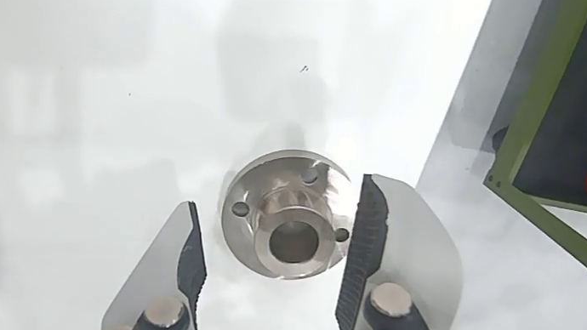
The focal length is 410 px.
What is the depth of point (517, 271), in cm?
95.8
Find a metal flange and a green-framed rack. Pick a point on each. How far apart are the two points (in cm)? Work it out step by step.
Metal flange: pixel (290, 239), depth ≈ 15.0 cm
Green-framed rack: pixel (553, 59), depth ≈ 60.9 cm
Gap in the image plane ≈ 48.3 cm
Depth gap = 60.9 - 15.0 = 45.9 cm
Total distance = √(gap in the image plane² + depth gap²) = √(48.3² + 45.9²) = 66.6 cm
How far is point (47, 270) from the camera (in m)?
0.18
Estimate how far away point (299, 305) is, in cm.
19.0
